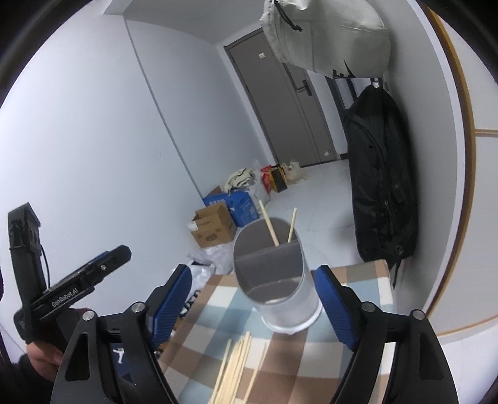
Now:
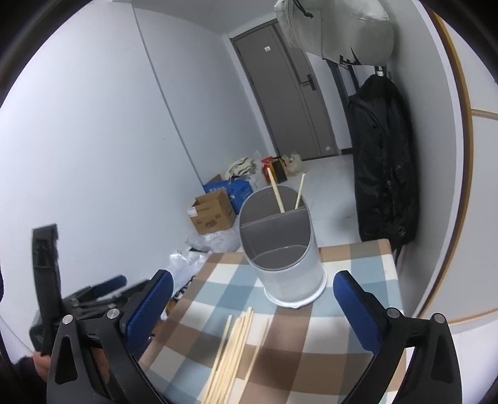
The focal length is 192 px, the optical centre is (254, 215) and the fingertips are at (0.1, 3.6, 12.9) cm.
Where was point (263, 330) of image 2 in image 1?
[260, 355]
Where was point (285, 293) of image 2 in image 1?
[281, 321]
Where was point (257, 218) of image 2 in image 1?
[251, 251]
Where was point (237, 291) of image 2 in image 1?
[236, 314]
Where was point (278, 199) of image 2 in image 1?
[271, 231]
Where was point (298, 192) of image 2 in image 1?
[290, 225]
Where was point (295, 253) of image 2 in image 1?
[289, 287]
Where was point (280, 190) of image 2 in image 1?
[272, 223]
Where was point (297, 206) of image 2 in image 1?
[290, 239]
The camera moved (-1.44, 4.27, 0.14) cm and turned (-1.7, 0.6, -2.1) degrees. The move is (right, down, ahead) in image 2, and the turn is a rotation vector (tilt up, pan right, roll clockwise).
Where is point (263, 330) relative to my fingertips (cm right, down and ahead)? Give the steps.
Match in image 1: (260, 355)
Lens distortion: too large to triangulate
Depth by eye ≈ 26.7 cm
Right of the camera ≈ 1.4 cm
Down from the camera ≈ 18.4 cm
Offset = (right, down, depth) - fingertips = (1.4, 18.4, 26.7) - (0.1, 3.6, 12.9) = (1.3, 14.8, 13.8) cm
Between the fingers? no
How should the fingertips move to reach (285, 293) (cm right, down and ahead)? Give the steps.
Match in image 1: (281, 321)
Lens distortion: too large to triangulate
Depth by eye ≈ 26.9 cm
Right of the camera ≈ 4.7 cm
Down from the camera ≈ 11.7 cm
Offset = (right, down, depth) - fingertips = (4.7, 11.7, 26.9) - (0.1, 3.6, 12.9) = (4.6, 8.1, 14.0) cm
Between the fingers? no
